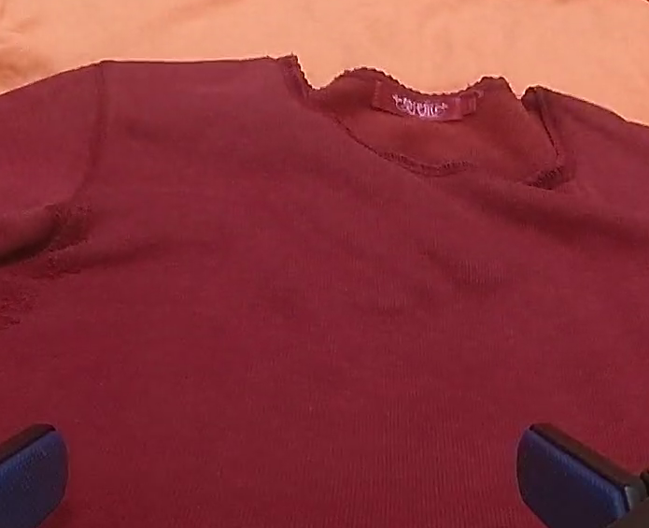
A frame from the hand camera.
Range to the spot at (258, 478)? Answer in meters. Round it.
0.18 m
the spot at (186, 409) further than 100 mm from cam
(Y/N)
Y
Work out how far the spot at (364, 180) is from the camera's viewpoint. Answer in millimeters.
281 mm
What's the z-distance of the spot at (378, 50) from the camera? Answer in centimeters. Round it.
42 cm
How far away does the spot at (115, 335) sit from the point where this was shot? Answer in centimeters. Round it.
22 cm
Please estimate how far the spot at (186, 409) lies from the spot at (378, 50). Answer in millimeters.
291 mm
